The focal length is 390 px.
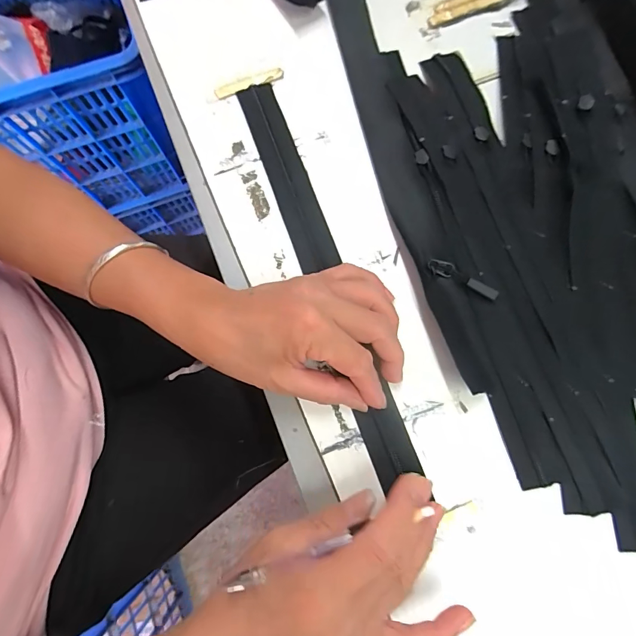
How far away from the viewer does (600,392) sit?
0.891ft

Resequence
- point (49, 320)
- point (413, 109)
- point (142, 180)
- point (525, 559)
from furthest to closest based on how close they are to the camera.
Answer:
point (142, 180) → point (49, 320) → point (413, 109) → point (525, 559)

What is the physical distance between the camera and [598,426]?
0.268 metres

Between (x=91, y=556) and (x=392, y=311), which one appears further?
(x=91, y=556)

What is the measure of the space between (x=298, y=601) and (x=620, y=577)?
0.708 ft

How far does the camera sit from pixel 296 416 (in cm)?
28.2

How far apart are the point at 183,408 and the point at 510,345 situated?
31.1 cm

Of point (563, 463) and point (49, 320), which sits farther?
point (49, 320)

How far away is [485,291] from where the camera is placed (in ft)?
0.930

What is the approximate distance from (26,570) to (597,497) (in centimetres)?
39.4

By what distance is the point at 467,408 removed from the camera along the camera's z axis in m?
0.275

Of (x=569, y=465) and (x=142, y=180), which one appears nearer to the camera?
(x=569, y=465)

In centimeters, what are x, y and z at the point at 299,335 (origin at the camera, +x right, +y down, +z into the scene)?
(-1.1, 1.0, 22.1)

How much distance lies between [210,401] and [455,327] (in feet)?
0.861

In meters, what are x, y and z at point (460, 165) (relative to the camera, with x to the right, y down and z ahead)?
(0.110, -0.118, 0.301)

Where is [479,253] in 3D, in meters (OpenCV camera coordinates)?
(0.121, -0.048, 0.291)

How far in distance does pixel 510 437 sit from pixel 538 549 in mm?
72

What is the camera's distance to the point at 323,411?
27.5 cm

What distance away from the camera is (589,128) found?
0.303 metres

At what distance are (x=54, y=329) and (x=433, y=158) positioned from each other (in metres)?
0.348

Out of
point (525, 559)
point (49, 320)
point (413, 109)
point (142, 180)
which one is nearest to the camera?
point (525, 559)

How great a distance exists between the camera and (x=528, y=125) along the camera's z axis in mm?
305

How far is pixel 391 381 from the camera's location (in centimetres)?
27.2
